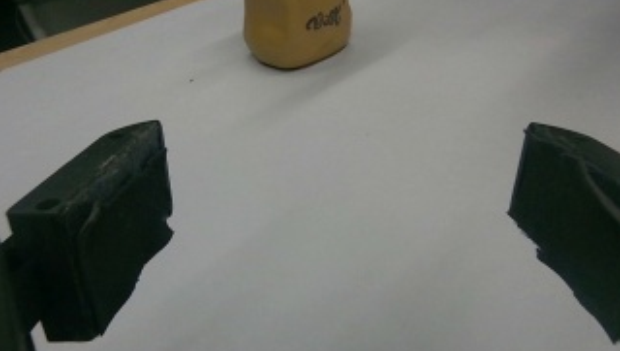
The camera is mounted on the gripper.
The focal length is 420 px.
What is the depth value of the spot at pixel 10,212 (cm)? Return JSON. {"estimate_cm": 6.5}
What's the camera depth reading for the spot at pixel 95,243 (cm)? Return JSON. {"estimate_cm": 7.2}
distance from the spot at pixel 95,243 to the spot at pixel 531,216 (cm)? Return JSON. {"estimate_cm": 8.7}
